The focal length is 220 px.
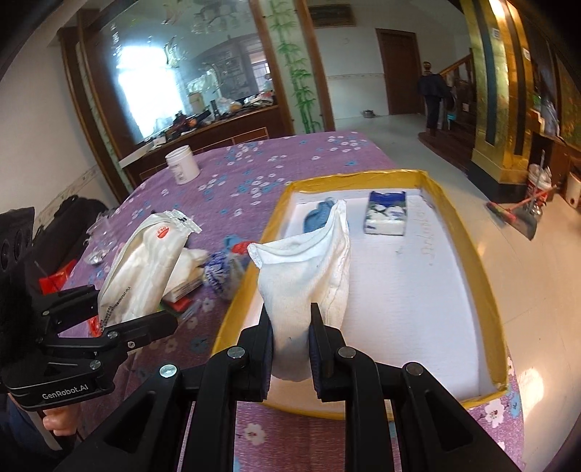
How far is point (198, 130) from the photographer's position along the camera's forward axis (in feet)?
3.684

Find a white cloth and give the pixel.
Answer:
[309, 261]

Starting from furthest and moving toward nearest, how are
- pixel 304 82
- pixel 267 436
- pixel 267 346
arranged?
pixel 304 82
pixel 267 436
pixel 267 346

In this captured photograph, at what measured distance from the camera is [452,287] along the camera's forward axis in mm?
183

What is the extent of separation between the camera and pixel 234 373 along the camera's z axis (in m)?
0.070

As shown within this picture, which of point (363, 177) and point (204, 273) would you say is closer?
point (204, 273)

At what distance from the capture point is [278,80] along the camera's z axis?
98.6 centimetres

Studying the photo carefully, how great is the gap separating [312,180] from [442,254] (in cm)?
22.7

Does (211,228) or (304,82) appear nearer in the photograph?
(211,228)

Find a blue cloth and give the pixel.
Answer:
(316, 221)

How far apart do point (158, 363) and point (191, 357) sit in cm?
4.9

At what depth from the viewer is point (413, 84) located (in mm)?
3129

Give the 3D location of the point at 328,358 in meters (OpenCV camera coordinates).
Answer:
(0.016, 0.041, 0.076)

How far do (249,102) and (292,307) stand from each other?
1368 millimetres

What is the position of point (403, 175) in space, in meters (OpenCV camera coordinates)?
(0.182, -0.118, 0.301)

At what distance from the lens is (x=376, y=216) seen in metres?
0.260

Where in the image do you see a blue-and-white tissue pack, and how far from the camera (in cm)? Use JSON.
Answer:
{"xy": [386, 217], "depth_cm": 25.2}

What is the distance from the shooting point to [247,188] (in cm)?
48.8

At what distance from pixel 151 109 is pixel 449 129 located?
3.534m

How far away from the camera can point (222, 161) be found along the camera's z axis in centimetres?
69.1

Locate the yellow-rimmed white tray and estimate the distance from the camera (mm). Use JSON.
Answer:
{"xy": [468, 254], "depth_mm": 173}
